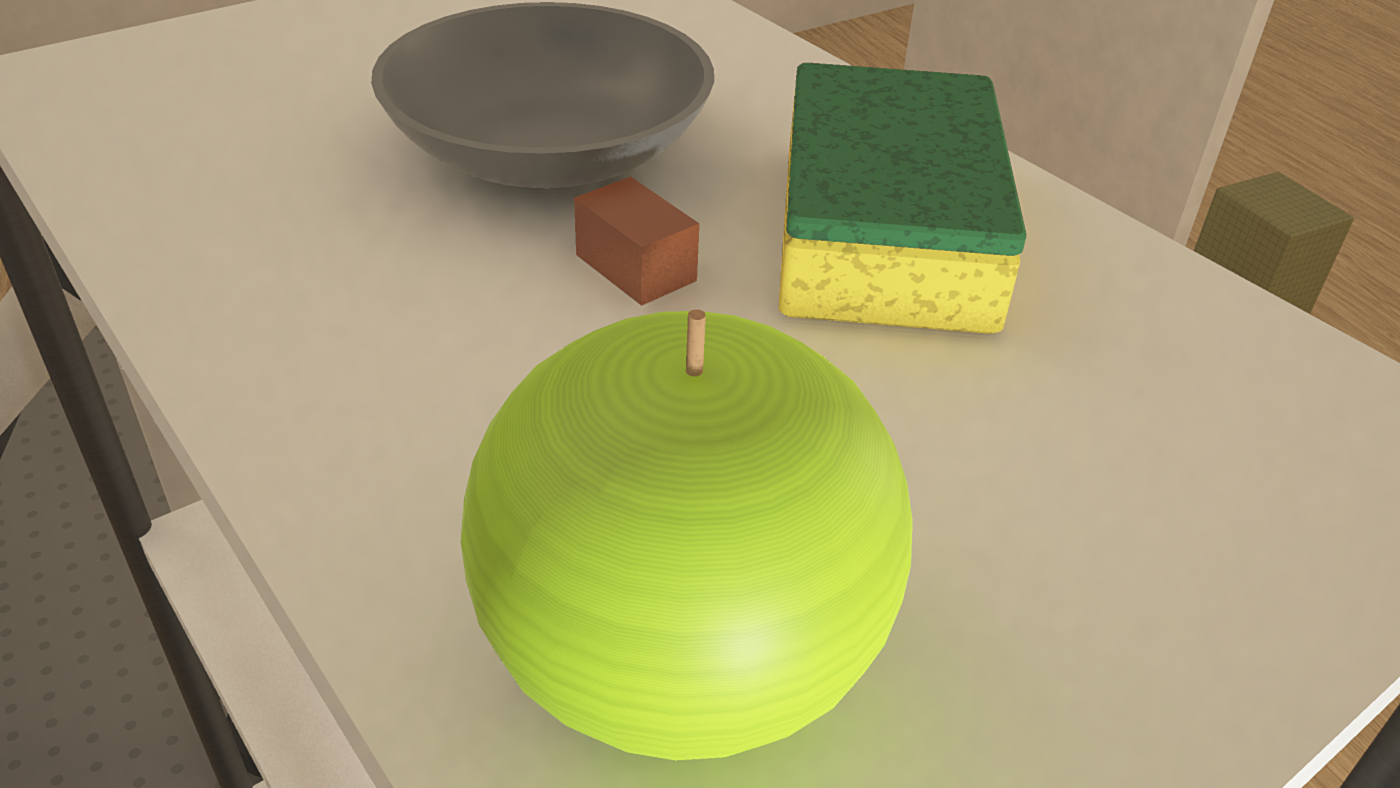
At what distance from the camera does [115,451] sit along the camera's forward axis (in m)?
0.49

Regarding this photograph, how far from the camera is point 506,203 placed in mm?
329

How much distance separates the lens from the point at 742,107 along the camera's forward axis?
0.38m

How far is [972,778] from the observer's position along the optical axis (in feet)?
0.65

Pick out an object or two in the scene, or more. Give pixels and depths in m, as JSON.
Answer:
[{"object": "block", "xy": [636, 240], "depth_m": 0.286}]

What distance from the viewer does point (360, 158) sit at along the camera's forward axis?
0.34 metres

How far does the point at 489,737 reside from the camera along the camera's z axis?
0.20m

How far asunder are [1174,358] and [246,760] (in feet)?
2.72

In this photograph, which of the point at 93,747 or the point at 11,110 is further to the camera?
the point at 93,747

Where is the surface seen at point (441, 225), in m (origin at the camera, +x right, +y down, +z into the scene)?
(-0.070, -0.046, 0.320)

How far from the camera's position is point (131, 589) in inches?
41.72

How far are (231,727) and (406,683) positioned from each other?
802mm

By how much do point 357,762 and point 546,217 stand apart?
23.2cm

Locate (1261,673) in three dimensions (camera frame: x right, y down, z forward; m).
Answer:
(0.103, 0.051, 0.216)

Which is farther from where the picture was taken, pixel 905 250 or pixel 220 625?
pixel 220 625

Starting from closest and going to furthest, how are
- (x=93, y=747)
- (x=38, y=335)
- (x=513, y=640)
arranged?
(x=513, y=640) → (x=38, y=335) → (x=93, y=747)

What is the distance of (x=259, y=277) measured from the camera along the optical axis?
0.30 meters

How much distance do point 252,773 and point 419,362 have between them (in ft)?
2.51
